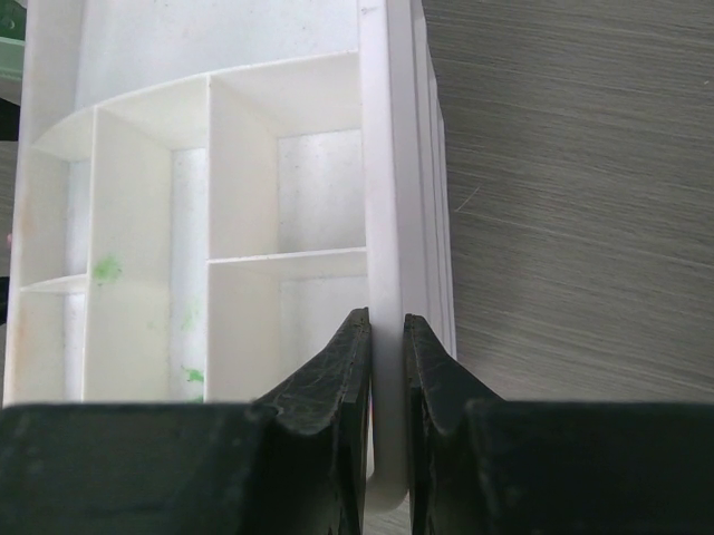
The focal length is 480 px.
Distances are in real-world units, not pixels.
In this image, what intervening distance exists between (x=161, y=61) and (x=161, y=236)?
0.082 meters

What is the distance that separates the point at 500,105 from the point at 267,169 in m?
0.259

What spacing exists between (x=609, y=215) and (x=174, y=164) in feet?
1.020

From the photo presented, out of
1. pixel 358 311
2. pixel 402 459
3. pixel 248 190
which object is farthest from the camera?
pixel 248 190

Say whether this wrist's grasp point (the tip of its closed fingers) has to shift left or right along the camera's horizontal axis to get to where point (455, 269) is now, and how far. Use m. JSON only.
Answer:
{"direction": "right", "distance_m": 0.071}

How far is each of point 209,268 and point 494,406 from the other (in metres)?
0.162

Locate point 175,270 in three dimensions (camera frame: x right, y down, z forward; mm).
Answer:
(-80, 1, 222)

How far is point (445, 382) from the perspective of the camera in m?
0.089

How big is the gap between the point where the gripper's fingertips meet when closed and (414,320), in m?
0.020

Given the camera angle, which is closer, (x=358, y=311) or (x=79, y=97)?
(x=358, y=311)

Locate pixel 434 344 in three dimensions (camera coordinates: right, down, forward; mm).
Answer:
(18, 18, 112)

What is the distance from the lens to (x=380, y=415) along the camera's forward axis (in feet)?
0.395

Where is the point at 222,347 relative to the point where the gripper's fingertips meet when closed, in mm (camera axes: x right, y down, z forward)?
(-59, 12, 35)

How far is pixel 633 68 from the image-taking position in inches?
14.57

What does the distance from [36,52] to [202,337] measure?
0.146m

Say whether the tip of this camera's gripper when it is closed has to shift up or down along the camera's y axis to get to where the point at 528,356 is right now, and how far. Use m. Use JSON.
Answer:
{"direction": "down", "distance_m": 0.052}

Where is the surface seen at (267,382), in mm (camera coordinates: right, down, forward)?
(-36, 46, 197)

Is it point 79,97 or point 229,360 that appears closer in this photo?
point 229,360

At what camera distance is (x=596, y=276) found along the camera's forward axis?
1.178 feet

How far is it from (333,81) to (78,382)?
164 millimetres

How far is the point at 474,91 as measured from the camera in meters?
0.401

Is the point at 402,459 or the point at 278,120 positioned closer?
the point at 402,459

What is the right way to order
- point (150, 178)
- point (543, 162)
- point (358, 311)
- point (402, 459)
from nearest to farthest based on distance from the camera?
1. point (402, 459)
2. point (358, 311)
3. point (150, 178)
4. point (543, 162)

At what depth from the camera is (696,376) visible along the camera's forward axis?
333mm

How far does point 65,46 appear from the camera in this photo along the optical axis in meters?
0.233

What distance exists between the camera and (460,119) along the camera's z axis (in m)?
0.401

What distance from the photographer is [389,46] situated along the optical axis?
13.8 cm
